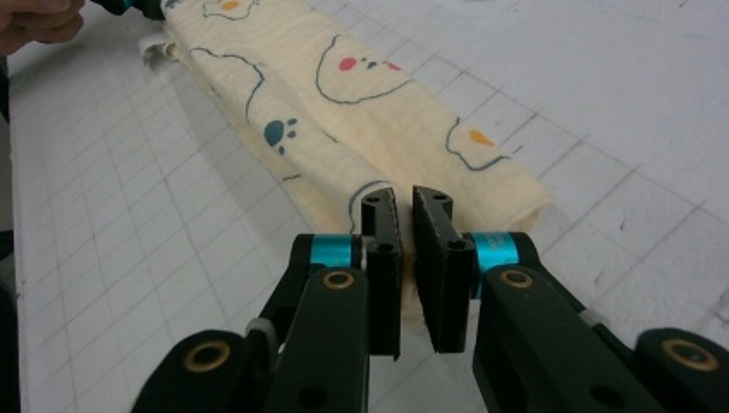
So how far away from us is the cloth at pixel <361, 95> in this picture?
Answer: Roughly 16.3 cm.
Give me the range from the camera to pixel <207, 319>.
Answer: Roughly 14.8 cm.
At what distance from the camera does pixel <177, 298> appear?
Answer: Roughly 15.8 cm.
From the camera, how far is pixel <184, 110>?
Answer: Roughly 22.3 cm.
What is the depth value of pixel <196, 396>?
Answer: Roughly 4.7 cm.
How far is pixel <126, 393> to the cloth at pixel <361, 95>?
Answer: Roughly 15.3 cm.
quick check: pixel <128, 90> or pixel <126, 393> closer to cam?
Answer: Pixel <126, 393>.
